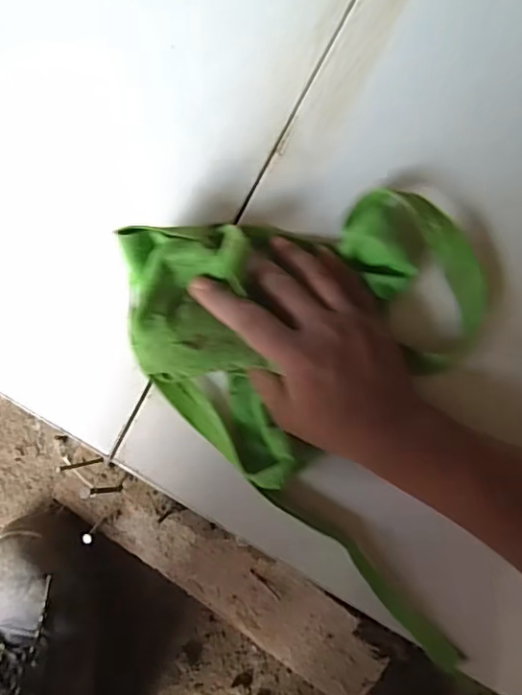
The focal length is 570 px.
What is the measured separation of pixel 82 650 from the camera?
445mm

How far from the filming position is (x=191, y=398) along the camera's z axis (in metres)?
0.40

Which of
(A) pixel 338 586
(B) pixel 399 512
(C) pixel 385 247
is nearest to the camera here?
(C) pixel 385 247

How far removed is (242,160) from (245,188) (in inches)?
0.78

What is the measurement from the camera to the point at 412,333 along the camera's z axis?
1.296 feet

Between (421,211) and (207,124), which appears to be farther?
(207,124)

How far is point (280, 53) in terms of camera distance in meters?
0.40

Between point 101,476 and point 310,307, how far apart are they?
0.803 feet

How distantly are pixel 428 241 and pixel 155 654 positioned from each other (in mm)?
411

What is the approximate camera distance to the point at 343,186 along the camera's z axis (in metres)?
0.39

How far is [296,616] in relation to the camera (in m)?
0.45

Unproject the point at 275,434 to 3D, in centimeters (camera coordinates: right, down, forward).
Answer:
(1.0, 5.8, 37.4)

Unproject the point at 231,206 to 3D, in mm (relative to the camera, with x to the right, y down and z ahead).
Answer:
(-21, -99, 401)

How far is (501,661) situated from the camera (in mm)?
543

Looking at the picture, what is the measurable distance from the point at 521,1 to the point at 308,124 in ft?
0.52

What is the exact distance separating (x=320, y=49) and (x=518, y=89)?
0.13m

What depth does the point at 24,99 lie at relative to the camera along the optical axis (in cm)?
44.5

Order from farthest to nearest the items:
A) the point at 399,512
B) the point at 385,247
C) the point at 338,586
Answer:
1. the point at 399,512
2. the point at 338,586
3. the point at 385,247

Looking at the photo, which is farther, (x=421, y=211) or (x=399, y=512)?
(x=399, y=512)

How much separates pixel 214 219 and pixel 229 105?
0.08 m

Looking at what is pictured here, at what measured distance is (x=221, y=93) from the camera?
1.331ft

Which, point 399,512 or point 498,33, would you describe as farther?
point 399,512

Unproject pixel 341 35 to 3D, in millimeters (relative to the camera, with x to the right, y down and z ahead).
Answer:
(55, -213, 393)
